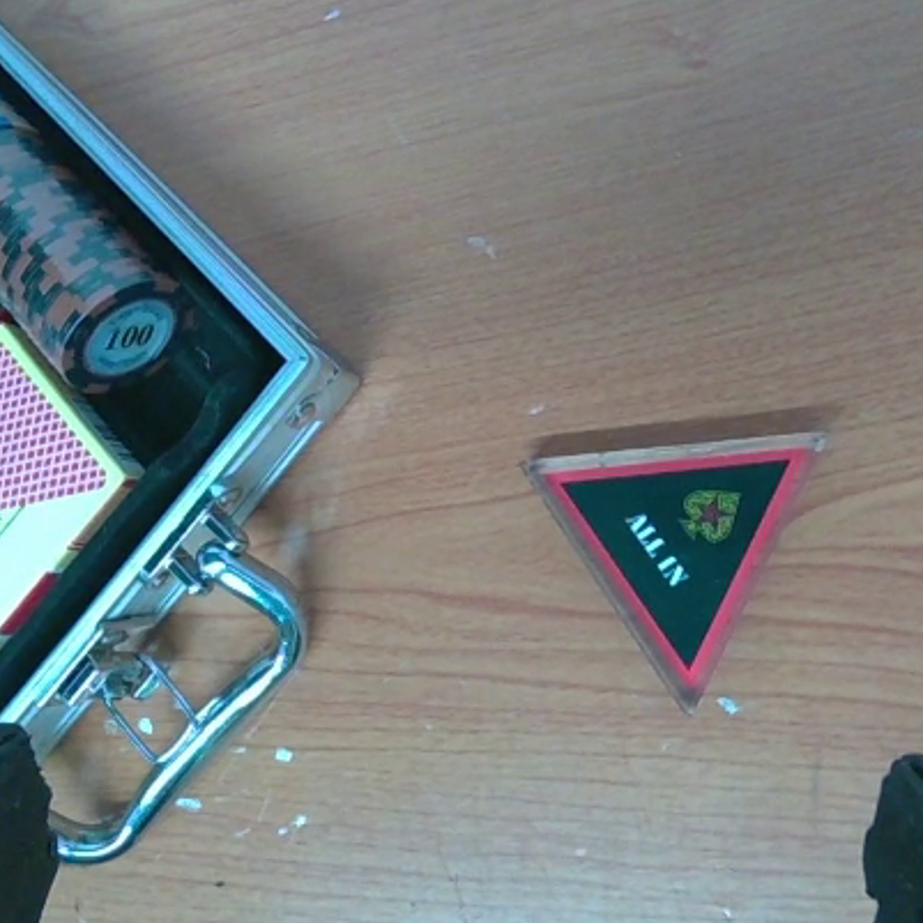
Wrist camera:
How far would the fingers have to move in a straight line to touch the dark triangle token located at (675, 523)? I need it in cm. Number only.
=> 12
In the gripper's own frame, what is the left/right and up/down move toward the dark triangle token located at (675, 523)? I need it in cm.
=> right 5; down 3
